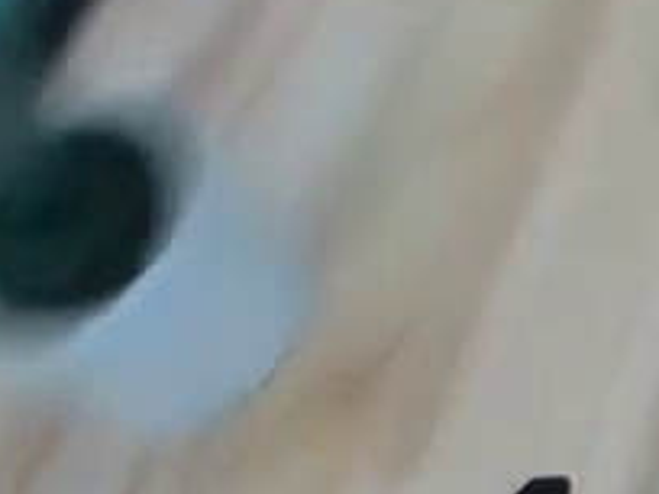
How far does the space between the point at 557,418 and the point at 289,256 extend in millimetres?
122

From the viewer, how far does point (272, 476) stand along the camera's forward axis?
0.377 meters

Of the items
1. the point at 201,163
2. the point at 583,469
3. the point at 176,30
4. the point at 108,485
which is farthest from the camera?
the point at 176,30

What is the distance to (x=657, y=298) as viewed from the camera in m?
0.342

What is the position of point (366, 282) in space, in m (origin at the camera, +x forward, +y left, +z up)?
(0.398, -0.015, -0.013)

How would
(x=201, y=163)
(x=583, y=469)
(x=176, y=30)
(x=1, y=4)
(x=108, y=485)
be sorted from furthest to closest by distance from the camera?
1. (x=176, y=30)
2. (x=108, y=485)
3. (x=201, y=163)
4. (x=583, y=469)
5. (x=1, y=4)

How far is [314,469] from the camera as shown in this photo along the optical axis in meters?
0.371

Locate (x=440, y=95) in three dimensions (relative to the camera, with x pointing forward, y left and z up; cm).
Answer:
(42.5, -4.5, 6.0)

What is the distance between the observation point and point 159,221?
1.186ft

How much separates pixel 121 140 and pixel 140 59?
0.142 m

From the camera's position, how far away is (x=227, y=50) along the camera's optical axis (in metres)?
0.487

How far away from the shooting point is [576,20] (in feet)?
1.354

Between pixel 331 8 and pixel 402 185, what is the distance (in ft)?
0.337

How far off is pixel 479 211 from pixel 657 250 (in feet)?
0.232

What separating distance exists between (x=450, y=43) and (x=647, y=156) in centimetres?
10.4

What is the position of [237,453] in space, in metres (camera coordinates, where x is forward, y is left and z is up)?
(0.388, 0.031, -0.074)

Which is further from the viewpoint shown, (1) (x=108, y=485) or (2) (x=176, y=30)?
(2) (x=176, y=30)

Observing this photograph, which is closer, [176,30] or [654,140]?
[654,140]

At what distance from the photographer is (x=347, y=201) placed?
41.9 cm

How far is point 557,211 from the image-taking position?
1.233 ft

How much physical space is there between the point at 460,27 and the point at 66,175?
17.7 centimetres

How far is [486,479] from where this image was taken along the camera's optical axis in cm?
34.0

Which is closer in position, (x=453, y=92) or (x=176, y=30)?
(x=453, y=92)
